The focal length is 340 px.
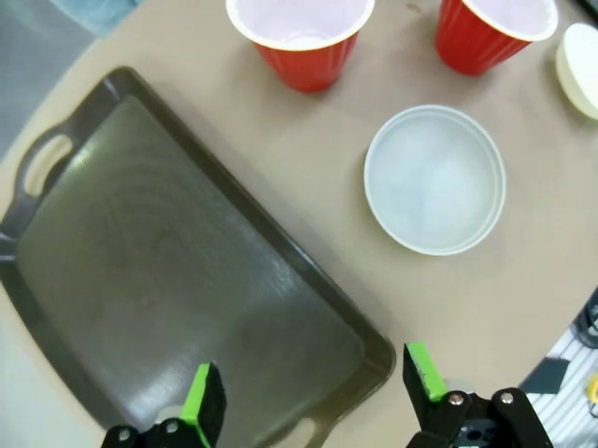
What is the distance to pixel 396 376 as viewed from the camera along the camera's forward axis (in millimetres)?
275

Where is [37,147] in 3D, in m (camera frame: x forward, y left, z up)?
(0.284, 0.272, 0.090)

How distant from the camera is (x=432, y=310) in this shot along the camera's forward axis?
10.53 inches

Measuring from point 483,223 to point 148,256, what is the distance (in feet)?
0.94

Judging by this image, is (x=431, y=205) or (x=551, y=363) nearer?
(x=431, y=205)

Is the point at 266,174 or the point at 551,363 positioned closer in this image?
the point at 266,174

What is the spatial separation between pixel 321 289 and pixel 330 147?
0.386 feet

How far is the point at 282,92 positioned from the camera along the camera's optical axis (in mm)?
279

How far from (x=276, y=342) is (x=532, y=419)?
9.01 inches

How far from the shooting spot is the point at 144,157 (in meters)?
0.28

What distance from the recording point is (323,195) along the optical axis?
0.28 m

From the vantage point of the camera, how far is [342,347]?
274mm

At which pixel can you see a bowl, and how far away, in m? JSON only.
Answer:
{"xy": [434, 176], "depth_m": 0.259}

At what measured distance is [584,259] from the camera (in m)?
0.25

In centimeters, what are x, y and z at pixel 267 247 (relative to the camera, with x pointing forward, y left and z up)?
(27.6, 2.0, -1.4)

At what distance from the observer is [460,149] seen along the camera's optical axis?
25.0 centimetres

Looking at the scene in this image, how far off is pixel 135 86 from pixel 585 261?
476 millimetres

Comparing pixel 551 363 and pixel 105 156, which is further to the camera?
pixel 551 363
